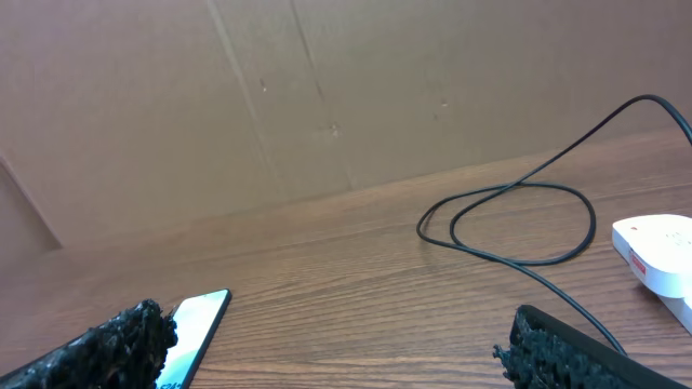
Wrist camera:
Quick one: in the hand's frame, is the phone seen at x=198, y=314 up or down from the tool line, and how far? Down: 0.252 m
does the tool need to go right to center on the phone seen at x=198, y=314 Nope
